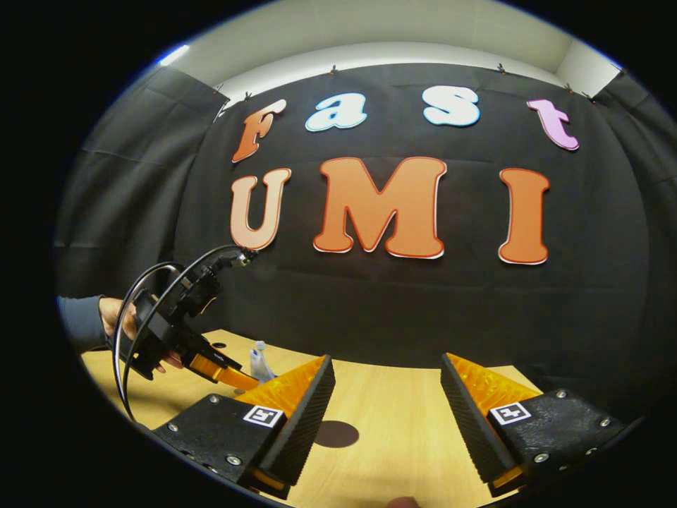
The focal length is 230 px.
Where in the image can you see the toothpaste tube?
(259,363)

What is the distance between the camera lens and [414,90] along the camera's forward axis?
0.520 meters

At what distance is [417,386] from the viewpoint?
42.4cm

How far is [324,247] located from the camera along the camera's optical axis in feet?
1.964

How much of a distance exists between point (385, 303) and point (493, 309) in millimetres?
275

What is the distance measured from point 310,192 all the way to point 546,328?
2.572 ft

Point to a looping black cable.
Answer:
(123, 311)

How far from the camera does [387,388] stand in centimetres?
43.1

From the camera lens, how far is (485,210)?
43.3cm

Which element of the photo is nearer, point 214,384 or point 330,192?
point 214,384

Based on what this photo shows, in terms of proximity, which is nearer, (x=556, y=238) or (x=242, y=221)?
(x=556, y=238)

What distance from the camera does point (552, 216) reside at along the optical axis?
36.0cm

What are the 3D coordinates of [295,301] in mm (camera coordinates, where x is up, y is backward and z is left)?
(-157, -647, 132)

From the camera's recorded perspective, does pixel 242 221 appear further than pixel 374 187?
Yes

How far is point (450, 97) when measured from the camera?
0.475 meters

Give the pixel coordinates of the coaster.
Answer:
(335, 434)

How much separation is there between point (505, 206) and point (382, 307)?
0.424 metres

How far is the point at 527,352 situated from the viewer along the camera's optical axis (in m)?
0.389

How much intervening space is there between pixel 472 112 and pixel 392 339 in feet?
2.553

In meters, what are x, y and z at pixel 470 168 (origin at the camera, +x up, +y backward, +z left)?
(0.244, -0.446, -0.312)
